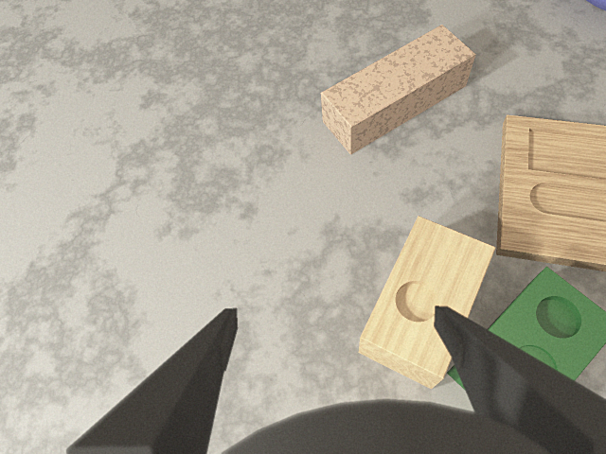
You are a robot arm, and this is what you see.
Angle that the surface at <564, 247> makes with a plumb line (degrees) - 90 deg
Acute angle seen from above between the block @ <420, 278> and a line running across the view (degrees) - 62 deg
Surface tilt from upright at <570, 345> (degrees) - 90 deg
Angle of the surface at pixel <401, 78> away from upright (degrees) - 90 deg
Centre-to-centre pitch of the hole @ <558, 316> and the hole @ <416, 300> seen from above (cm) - 8 cm
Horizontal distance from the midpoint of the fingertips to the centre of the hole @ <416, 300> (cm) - 6 cm
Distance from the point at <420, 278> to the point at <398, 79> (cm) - 15 cm
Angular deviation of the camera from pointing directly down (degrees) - 26 deg
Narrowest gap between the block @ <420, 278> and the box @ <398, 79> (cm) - 8 cm
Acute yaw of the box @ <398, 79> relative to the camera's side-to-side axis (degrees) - 33 deg
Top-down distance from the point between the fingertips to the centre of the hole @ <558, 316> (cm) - 13 cm
